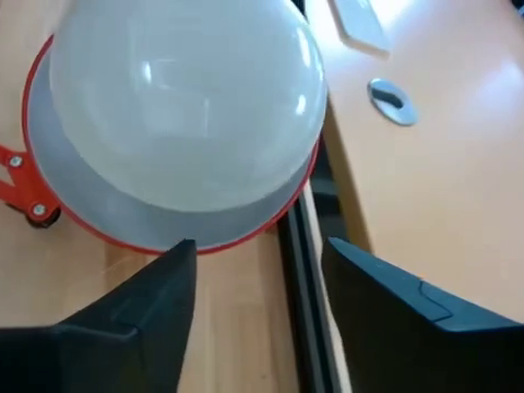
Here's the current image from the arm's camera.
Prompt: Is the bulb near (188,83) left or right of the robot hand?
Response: Compared with the jaws, the bulb near (188,83) is off to the left.

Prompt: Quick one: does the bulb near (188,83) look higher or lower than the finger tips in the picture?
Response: In the picture, the bulb near (188,83) appears higher than the finger tips.

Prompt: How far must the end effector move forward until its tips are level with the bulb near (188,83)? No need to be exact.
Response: The axial distance from the jaws to the bulb near (188,83) is 0.02m.

